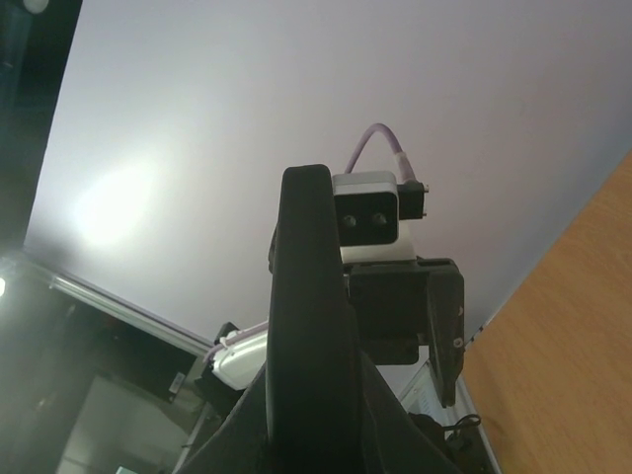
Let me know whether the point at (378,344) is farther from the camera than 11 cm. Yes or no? Yes.
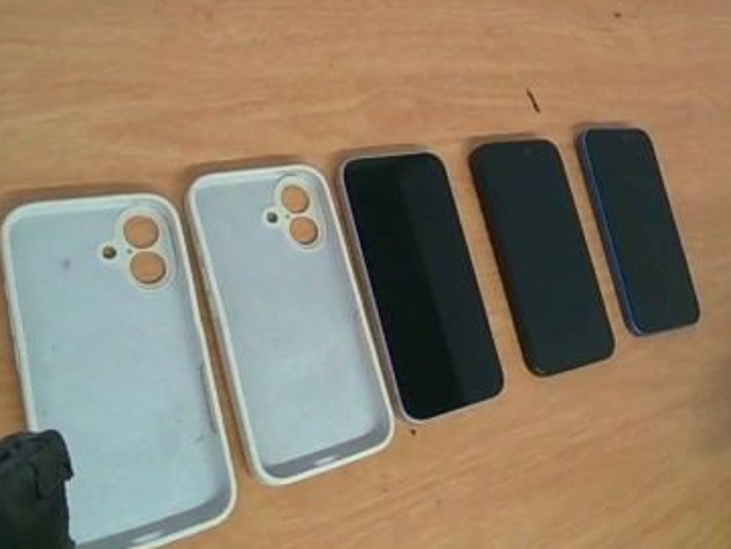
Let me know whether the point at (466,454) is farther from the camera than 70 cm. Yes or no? No.
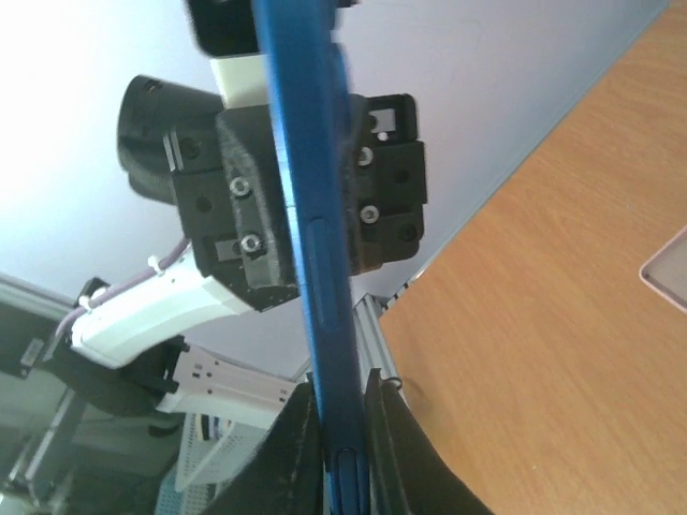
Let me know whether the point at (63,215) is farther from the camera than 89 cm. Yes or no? No.
